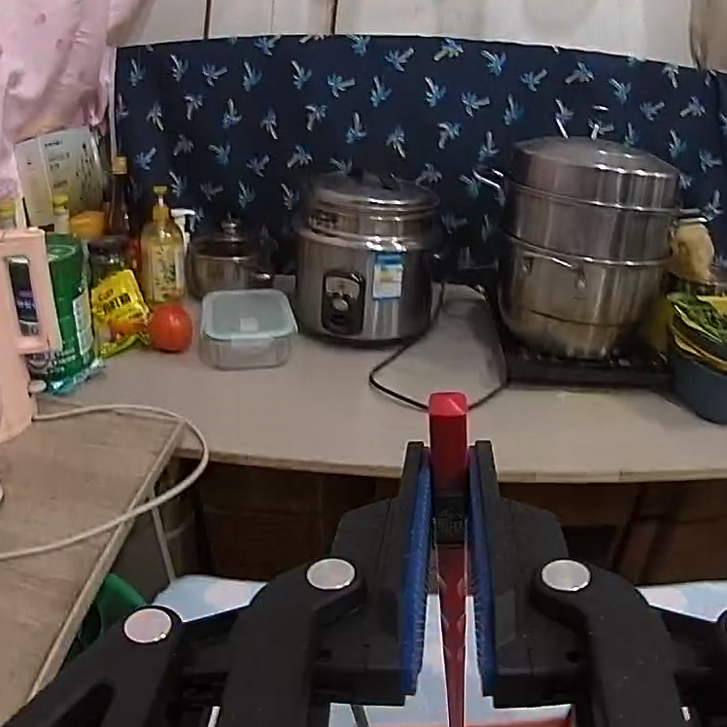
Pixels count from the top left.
est. length of the steel pot at (569, 305) = 0.246 metres.
